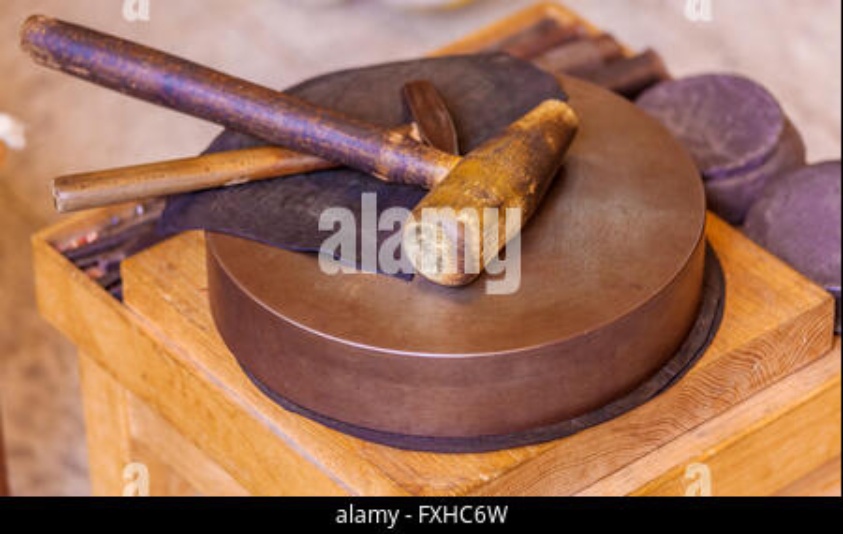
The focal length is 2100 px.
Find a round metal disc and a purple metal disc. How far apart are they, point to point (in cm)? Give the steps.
Round metal disc: pixel (474, 334), depth ≈ 107.1 cm
Purple metal disc: pixel (718, 120), depth ≈ 135.8 cm
Gap across the image ≈ 21.0 cm
Depth gap = 135.8 − 107.1 = 28.7 cm
Distance = √(gap across the image² + depth gap²) = √(21.0² + 28.7²) = 35.6 cm
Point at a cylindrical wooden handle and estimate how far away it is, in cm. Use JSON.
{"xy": [231, 102], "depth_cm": 114.8}
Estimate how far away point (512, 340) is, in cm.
106.6
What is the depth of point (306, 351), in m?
1.09
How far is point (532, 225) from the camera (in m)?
1.14
